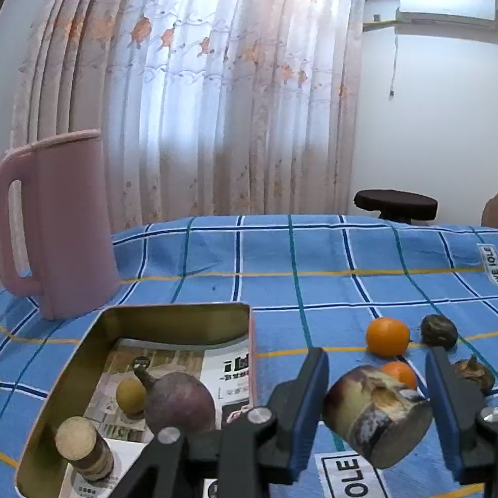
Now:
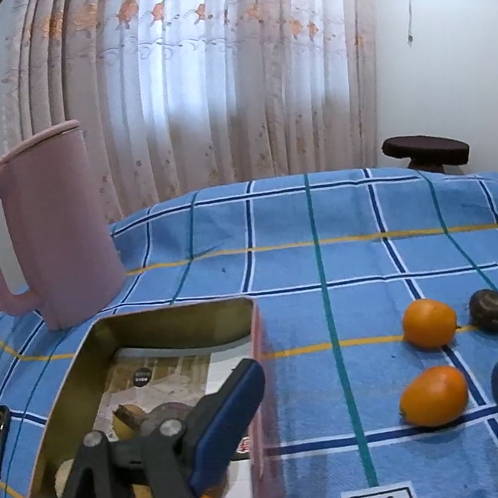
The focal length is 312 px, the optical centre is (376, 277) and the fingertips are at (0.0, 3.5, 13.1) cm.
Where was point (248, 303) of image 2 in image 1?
[244, 308]
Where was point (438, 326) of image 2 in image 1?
[394, 338]
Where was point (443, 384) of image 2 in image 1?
[397, 380]
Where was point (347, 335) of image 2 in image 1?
[320, 344]
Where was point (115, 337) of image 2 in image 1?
[119, 327]
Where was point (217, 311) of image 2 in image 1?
[216, 314]
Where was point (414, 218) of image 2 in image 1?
[379, 260]
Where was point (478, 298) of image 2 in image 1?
[428, 320]
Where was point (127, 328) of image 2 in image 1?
[131, 321]
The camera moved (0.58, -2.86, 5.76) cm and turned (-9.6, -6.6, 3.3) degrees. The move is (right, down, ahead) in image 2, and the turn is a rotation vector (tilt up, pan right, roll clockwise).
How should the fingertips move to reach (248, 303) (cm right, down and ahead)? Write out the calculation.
Same point in image 1: (244, 308)
Lens distortion: small
Corrected for the turn = (244, 308) rotated by (9.6, 6.6, -3.3) degrees = (285, 262)
Disparity in y = 262 - 303 = -41 px
Pixels from centre = 262 - 277 = -15 px
Depth = (focal length * move down - pixels from centre * move ahead) / disparity = (312 * (-2.86) - (-15) * 5.76) / (-41) = (-892.32 - (-86.4)) / (-41) = -805.92 / (-41) = 19.7 cm
Right of the camera ~ -8.7 cm
Down from the camera ~ 1.7 cm
From the fingertips = (right, down, depth) - fingertips = (-8.7, 1.7, 19.7) - (0.0, 3.5, 13.1) = (-8.7, -1.8, 6.6) cm
Between the fingers? no
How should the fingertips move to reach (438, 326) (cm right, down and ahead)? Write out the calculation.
Same point in image 1: (394, 338)
Lens distortion: small
Corrected for the turn = (394, 338) rotated by (9.6, 6.6, -3.3) degrees = (432, 283)
Disparity in y = 283 - 326 = -43 px
Pixels from centre = 283 - 277 = 6 px
Depth = (focal length * move down - pixels from centre * move ahead) / disparity = (312 * (-2.86) - 6 * 5.76) / (-43) = (-892.32 - 34.56) / (-43) = -926.88 / (-43) = 21.6 cm
Right of the camera = (x - centre x) * depth / focal length = (438 - 376) * 21.6 / 312 = 4.3 cm
Down from the camera = (y - centre y) * depth / focal length = (326 - 277) * 21.6 / 312 = 3.4 cm
From the fingertips = (right, down, depth) - fingertips = (4.3, 3.4, 21.6) - (0.0, 3.5, 13.1) = (4.3, -0.1, 8.5) cm
Between the fingers? no
